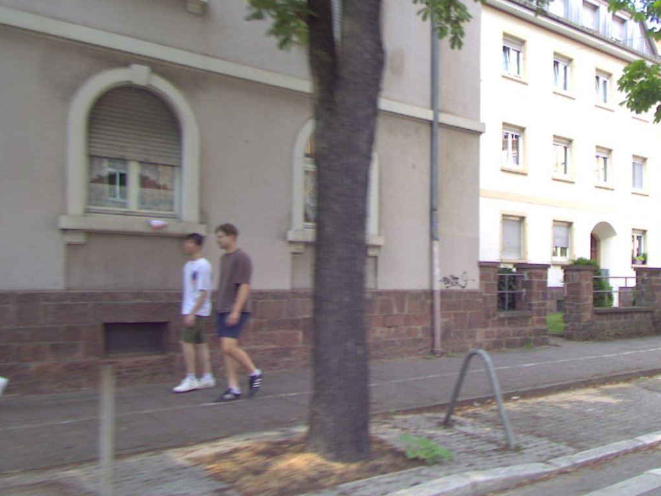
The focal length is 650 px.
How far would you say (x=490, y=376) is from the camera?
28.9 ft

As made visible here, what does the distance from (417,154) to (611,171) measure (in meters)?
16.8

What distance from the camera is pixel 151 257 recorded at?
8.59 metres

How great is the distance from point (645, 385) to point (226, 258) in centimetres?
608

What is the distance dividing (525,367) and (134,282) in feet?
18.7

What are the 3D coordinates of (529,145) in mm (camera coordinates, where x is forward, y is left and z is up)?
(21762, -6862, 3386)

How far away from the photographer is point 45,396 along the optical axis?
24.6 feet

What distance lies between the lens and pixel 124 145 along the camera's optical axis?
8.57 meters

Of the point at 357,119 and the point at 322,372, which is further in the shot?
the point at 322,372

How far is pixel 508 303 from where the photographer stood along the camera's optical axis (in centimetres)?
1316

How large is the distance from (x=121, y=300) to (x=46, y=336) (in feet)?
2.99

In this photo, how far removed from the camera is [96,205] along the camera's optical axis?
27.6ft

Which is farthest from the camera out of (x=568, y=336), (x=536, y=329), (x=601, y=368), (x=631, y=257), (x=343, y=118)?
(x=631, y=257)

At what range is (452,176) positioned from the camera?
1148 centimetres

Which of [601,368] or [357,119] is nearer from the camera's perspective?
[357,119]

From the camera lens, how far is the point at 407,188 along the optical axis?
1091 cm

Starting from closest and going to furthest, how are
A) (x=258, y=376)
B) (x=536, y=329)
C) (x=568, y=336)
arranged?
(x=258, y=376)
(x=536, y=329)
(x=568, y=336)

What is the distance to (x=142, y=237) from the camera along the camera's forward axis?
8.54 m

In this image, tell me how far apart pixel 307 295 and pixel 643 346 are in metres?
7.33

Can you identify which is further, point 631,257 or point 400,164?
point 631,257

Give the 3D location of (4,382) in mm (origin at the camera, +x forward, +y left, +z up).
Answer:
(6945, 3264, -1314)

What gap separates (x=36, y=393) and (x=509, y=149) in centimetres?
1740

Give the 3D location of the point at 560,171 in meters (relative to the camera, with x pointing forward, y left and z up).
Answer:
(22.95, -8.39, 2.68)
